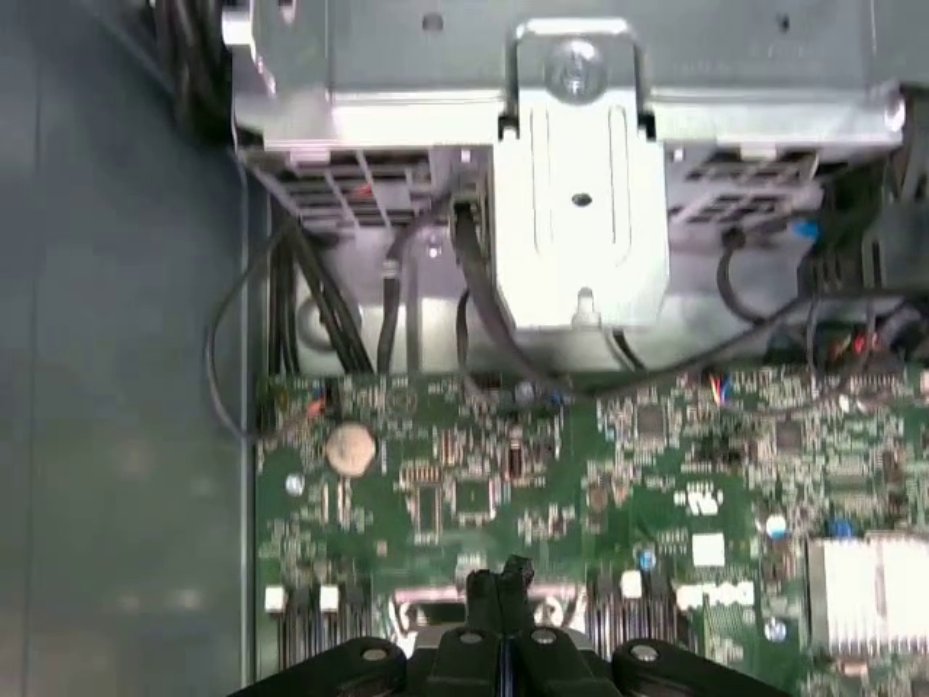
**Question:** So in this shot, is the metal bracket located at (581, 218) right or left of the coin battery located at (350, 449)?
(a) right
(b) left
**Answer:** a

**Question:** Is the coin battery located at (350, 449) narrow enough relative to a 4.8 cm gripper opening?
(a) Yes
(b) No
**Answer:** a

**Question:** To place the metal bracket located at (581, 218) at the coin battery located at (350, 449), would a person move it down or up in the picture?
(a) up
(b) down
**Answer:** b

